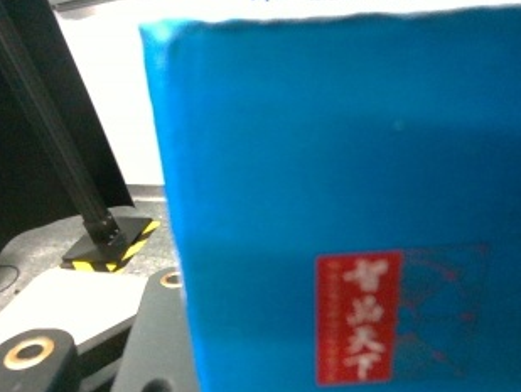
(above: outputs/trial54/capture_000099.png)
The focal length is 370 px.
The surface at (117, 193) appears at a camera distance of 5.2 feet.
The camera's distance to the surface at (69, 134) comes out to 4.6 feet.
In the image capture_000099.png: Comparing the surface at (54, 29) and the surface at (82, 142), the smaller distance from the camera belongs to the surface at (54, 29).
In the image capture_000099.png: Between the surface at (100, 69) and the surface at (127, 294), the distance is 4.3 feet.
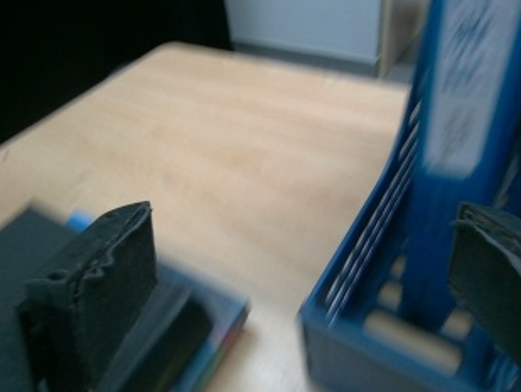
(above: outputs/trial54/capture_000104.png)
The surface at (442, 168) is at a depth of 0.5 feet.
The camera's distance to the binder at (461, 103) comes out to 0.4 feet.
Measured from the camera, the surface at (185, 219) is 1.1 feet away.
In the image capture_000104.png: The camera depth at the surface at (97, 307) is 0.2 feet.
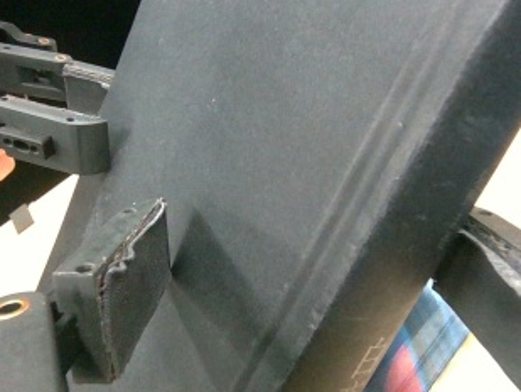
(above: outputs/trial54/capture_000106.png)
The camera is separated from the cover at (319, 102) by 0.2 feet.
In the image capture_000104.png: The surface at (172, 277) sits 0.7 feet from the camera.
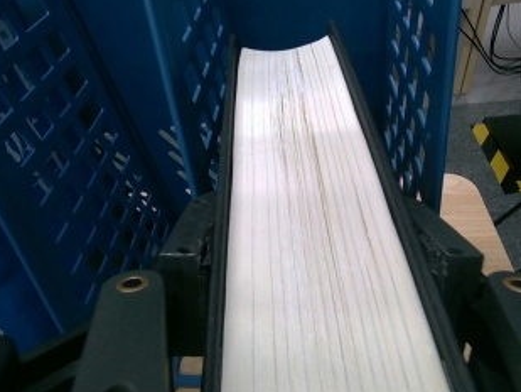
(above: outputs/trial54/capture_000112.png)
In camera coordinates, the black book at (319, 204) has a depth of 0.3 feet.
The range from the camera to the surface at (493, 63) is 4.5 feet.
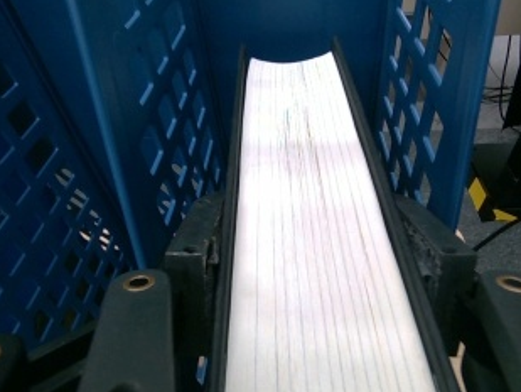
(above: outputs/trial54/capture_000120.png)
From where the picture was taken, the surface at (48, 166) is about 0.6 feet away.
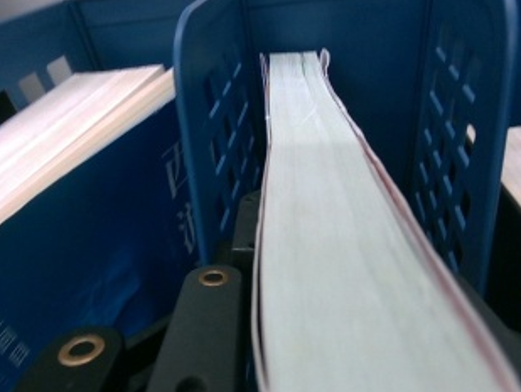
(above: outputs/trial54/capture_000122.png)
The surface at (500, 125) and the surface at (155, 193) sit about 0.4 feet from each other.
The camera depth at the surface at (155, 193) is 0.5 feet.
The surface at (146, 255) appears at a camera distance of 0.5 feet.
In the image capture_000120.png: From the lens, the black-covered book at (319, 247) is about 0.3 feet away.
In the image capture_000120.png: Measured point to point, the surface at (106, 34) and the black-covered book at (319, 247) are 0.2 feet apart.
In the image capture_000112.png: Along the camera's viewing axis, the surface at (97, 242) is 0.7 feet out.
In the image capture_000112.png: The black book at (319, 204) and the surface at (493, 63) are 5.4 feet apart.
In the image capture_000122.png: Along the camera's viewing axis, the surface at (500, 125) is 0.3 feet out.
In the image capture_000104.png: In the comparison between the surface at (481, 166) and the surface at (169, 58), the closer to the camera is the surface at (481, 166).
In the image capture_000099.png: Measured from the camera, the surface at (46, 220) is 5.3 feet away.
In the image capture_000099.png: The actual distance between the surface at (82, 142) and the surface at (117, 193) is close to 0.9 feet.
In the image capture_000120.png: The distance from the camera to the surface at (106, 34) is 0.3 feet.
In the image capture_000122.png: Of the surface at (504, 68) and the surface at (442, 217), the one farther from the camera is the surface at (442, 217).
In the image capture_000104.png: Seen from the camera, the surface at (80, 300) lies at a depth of 0.2 feet.
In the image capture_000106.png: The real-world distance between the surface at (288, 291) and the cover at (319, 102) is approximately 0.1 feet.
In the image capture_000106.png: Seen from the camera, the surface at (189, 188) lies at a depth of 0.3 feet.
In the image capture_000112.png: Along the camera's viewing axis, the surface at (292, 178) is 0.3 feet out.
